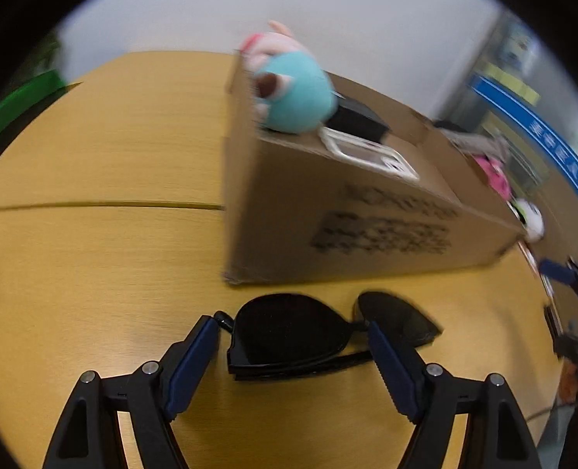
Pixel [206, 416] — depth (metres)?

approx. 0.09 m

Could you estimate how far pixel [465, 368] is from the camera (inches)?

approx. 6 in

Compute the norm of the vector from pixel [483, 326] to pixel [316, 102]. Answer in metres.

approx. 0.31 m

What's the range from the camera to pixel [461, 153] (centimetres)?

approx. 37 cm

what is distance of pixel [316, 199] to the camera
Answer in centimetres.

approx. 10 cm

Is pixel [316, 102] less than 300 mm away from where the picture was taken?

yes

